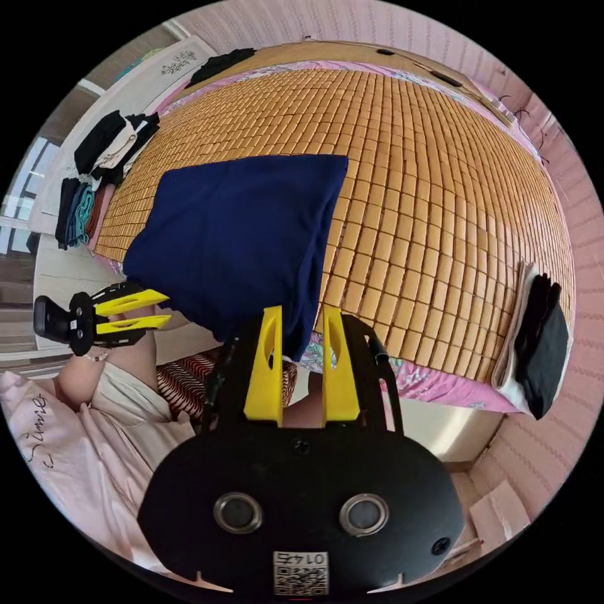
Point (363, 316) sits 0.215m from the camera.
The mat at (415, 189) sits 0.198m from the camera.
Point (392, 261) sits 0.207m from the camera.
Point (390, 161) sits 0.206m from the camera.
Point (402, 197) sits 0.202m from the camera.
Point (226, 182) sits 0.255m from the camera.
